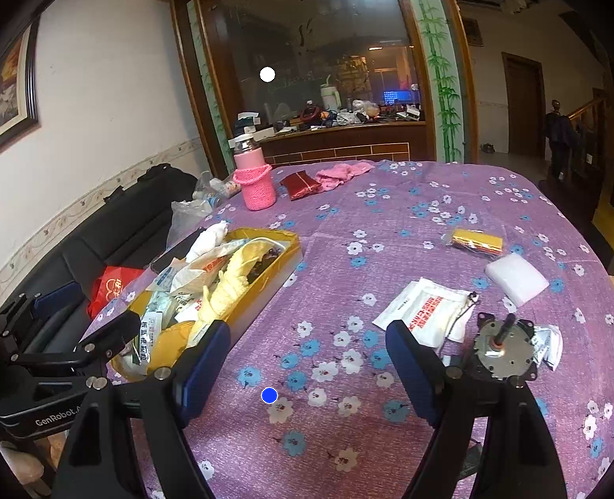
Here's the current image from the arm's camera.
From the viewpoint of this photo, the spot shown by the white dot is 127 centimetres away.
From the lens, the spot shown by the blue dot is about 19 centimetres away.
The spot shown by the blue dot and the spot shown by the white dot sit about 169 centimetres from each other.
